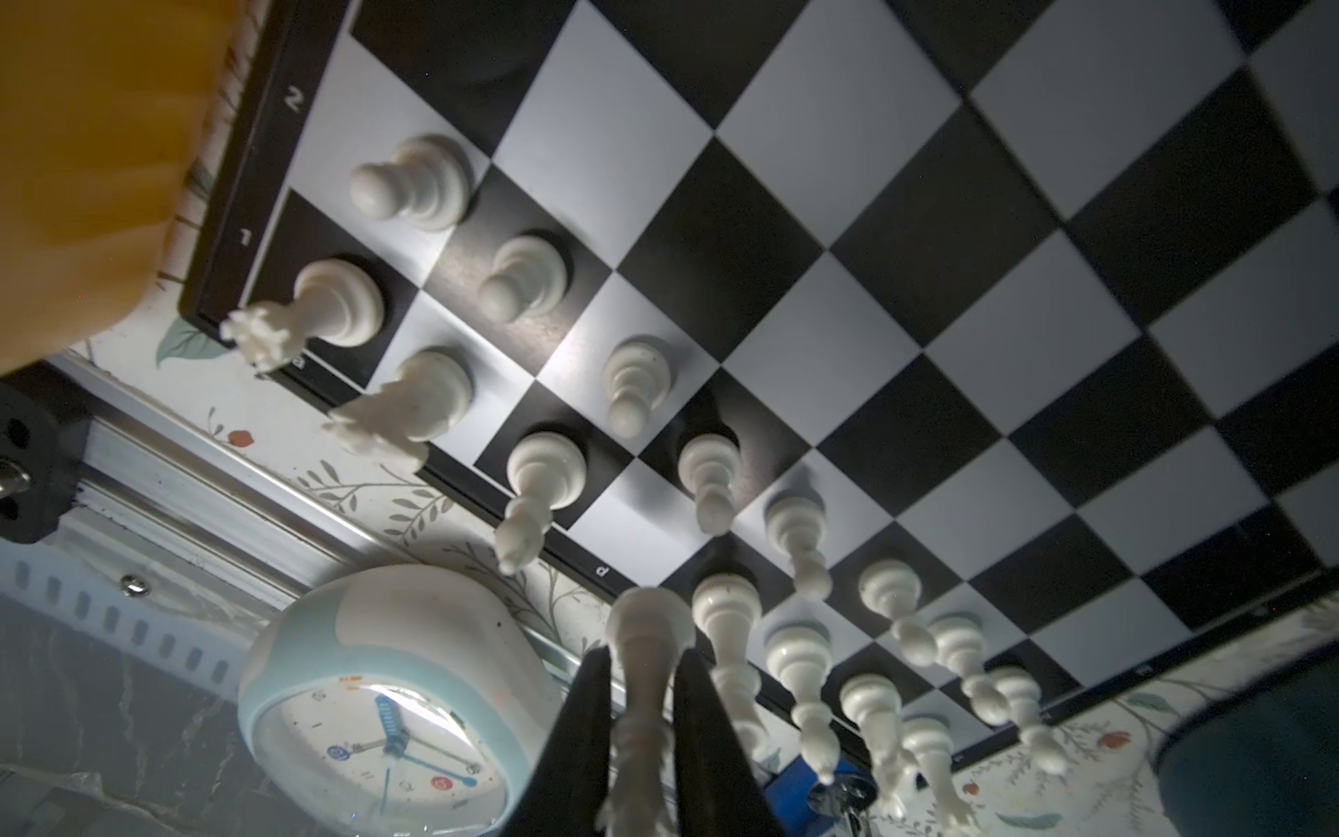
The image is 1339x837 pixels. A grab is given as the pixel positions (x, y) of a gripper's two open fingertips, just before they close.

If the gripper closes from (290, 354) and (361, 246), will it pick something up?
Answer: Yes

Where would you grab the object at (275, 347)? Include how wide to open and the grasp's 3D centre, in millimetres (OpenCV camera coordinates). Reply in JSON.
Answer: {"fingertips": [[284, 378], [402, 243]], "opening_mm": 46, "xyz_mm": [-67, -19, 103]}

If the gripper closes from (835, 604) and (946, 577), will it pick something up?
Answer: Yes

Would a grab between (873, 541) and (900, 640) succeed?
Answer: Yes

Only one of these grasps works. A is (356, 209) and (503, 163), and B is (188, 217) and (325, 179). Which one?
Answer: A

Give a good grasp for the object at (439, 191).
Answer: [[344, 218], [518, 156]]

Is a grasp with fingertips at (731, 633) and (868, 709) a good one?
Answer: No

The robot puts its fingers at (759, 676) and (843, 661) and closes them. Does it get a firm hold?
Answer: Yes

